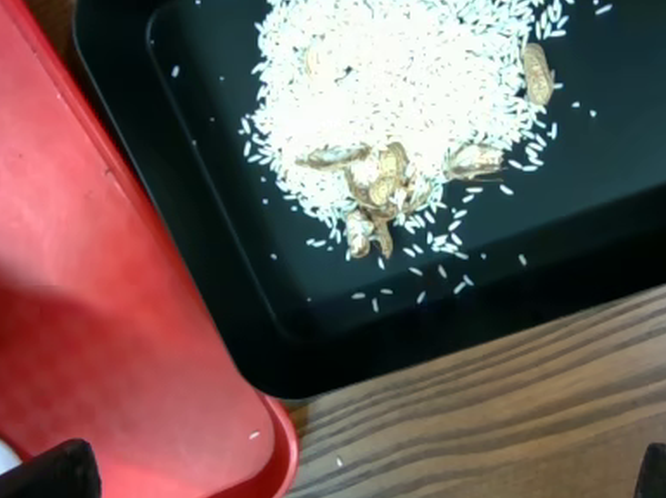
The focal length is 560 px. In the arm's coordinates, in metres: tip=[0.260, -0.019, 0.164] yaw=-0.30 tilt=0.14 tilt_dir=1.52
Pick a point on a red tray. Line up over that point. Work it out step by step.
Red tray: at (19, 291)
Going straight down, the gripper lands at: (381, 234)
Error right in the picture ≈ -0.183 m
Error up in the picture ≈ -0.035 m
Picture right, in the arm's axes = (cos(yaw), sin(yaw)) = (cos(-0.30), sin(-0.30)) = (0.955, -0.296)
Picture up, in the arm's axes = (-sin(yaw), cos(yaw)) = (0.296, 0.955)
Move = error right × picture right + error up × picture up = -0.183 × (0.955, -0.296) + (-0.035) × (0.296, 0.955) = (-0.185, 0.021) m
New position = tip + move = (0.260, -0.019) + (-0.185, 0.021) = (0.075, 0.002) m
Length of the move = √((-0.185)² + 0.021²) = 0.186 m
Already lined up (within 0.02 m)? 0.186 ≥ 0.02, so no
